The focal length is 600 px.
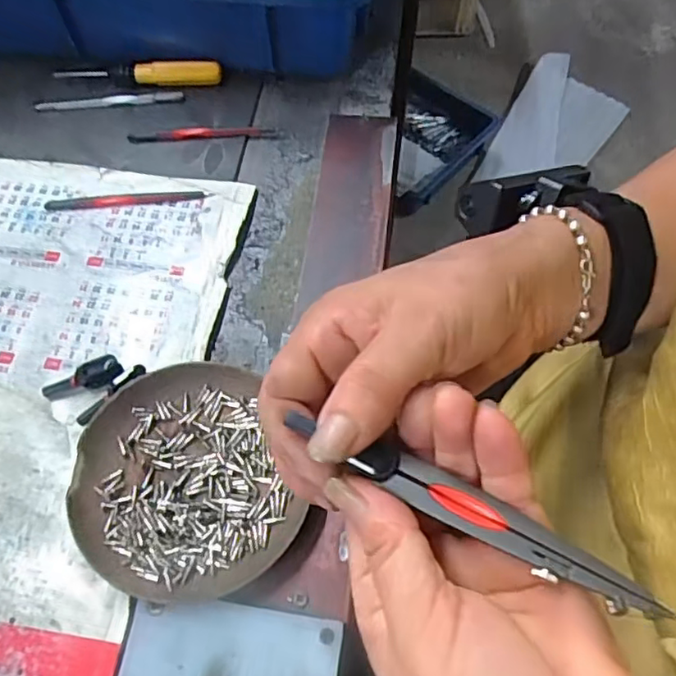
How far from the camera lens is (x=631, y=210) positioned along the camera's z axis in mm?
262

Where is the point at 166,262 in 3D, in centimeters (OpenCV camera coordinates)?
(-10.6, -4.7, 37.1)

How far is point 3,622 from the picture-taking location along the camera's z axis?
27.6cm

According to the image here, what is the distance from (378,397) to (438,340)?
0.03 metres

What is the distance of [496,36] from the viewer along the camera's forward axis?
1.54 m

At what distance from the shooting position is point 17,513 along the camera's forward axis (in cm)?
30.1

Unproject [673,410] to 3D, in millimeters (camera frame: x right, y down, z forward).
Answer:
(124, 27, 221)

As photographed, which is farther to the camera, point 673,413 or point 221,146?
point 221,146

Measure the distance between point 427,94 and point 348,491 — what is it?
1.29 metres

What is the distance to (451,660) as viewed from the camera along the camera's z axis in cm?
16.1

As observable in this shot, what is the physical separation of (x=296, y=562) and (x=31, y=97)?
0.39 metres

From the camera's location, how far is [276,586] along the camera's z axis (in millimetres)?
279

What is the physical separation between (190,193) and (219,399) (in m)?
0.15

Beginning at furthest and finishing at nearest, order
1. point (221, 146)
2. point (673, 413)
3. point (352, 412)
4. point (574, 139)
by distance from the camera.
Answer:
point (574, 139) → point (221, 146) → point (673, 413) → point (352, 412)

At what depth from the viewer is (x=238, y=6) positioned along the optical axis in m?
0.39

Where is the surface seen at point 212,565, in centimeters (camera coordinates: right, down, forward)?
(-5.8, 10.5, 27.4)

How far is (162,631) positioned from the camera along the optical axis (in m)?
0.27

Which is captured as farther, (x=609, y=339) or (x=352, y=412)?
(x=609, y=339)

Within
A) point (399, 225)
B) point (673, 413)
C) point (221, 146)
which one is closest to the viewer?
point (673, 413)

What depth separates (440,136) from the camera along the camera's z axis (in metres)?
1.27

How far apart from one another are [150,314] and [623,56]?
5.064 feet

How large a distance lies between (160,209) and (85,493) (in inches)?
7.49

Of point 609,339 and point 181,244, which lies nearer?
point 609,339
